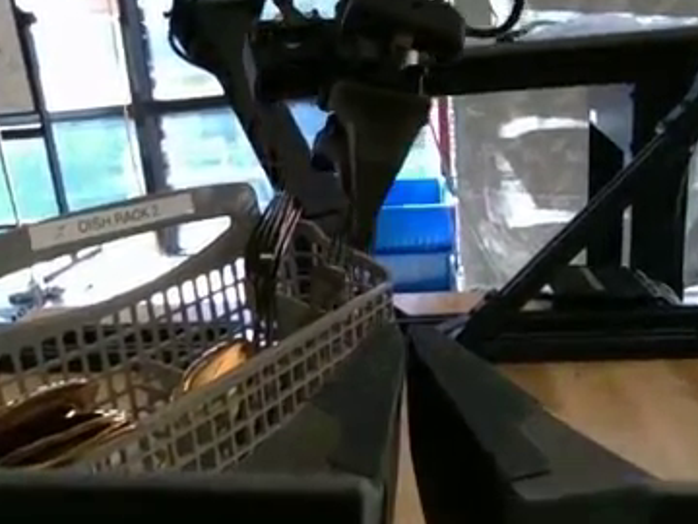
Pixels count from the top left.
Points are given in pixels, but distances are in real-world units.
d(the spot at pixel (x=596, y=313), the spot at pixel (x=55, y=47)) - 299 cm
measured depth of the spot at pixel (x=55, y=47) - 289 cm
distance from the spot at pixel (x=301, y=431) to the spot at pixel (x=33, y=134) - 335 cm
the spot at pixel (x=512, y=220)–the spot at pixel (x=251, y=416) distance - 205 cm
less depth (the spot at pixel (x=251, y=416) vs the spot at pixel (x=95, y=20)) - the spot at pixel (x=251, y=416)
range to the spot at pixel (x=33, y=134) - 299 cm
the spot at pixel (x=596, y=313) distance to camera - 59 cm
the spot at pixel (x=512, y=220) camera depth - 226 cm
